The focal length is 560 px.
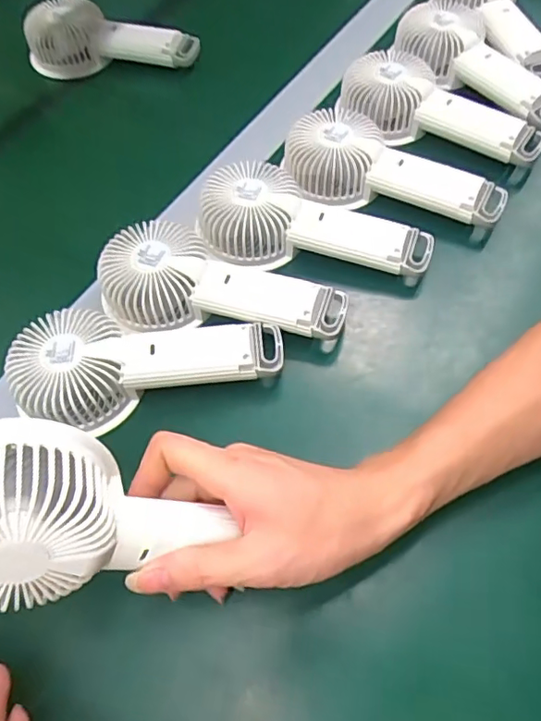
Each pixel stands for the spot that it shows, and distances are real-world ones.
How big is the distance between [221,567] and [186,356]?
0.147 metres

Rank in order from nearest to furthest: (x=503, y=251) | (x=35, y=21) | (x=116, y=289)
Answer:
(x=116, y=289)
(x=503, y=251)
(x=35, y=21)

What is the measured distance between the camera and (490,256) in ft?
1.424

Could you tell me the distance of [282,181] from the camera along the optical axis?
0.435m

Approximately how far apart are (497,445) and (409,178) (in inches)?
9.29

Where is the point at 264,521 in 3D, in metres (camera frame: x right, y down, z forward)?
(-0.003, 0.078, 0.269)

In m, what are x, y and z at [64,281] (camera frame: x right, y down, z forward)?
(-0.488, -0.187, 1.337)

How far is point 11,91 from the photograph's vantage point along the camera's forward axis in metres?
0.925

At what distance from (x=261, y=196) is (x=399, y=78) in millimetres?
178

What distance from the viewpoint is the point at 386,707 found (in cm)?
29.1

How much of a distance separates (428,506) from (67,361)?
9.17 inches

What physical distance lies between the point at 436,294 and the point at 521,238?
0.308ft

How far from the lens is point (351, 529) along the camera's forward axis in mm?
275

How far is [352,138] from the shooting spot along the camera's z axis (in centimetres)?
44.1

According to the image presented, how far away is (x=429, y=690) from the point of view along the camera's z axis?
293 millimetres

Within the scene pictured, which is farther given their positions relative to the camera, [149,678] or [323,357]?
[323,357]

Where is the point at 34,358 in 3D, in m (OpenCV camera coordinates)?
(-0.149, -0.001, 0.356)

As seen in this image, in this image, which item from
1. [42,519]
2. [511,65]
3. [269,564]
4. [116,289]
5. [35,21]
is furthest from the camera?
[35,21]

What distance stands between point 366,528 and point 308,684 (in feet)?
0.317

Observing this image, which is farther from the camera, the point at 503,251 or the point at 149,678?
the point at 503,251

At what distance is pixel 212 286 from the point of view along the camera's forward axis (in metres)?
0.387

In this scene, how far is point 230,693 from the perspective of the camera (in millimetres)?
297

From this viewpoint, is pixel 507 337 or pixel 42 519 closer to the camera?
pixel 42 519
